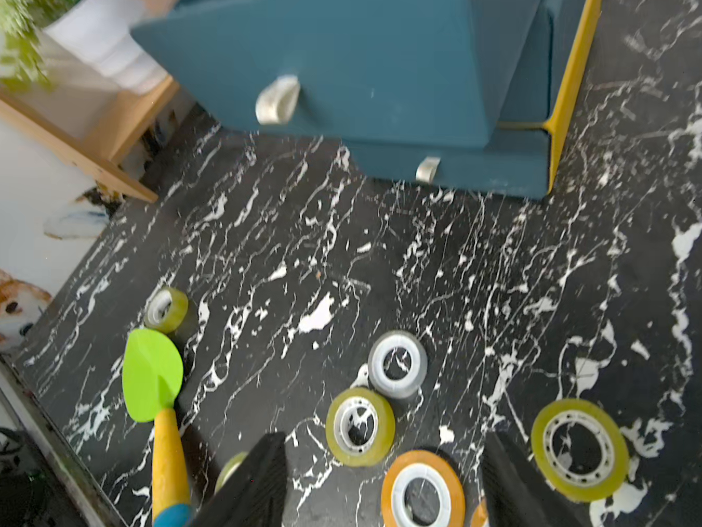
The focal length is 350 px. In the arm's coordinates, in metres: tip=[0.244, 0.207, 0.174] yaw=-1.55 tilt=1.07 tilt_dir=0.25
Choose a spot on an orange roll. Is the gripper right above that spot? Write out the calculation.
Orange roll: at (422, 502)
Going straight down, the gripper lands at: (483, 471)
Error right in the picture ≈ -0.041 m
Error up in the picture ≈ -0.016 m
Picture right, in the arm's axes = (cos(yaw), sin(yaw)) = (cos(-1.55), sin(-1.55)) = (0.021, -1.000)
Picture up, in the arm's axes = (-sin(yaw), cos(yaw)) = (1.000, 0.021)
Move = error right × picture right + error up × picture up = -0.041 × (0.021, -1.000) + (-0.016) × (1.000, 0.021) = (-0.017, 0.041) m
New position = tip + move = (0.244, 0.207) + (-0.017, 0.041) = (0.227, 0.248) m
Length of the move = √((-0.017)² + 0.041²) = 0.044 m
Lined up (within 0.02 m)? 0.044 ≥ 0.02, so no
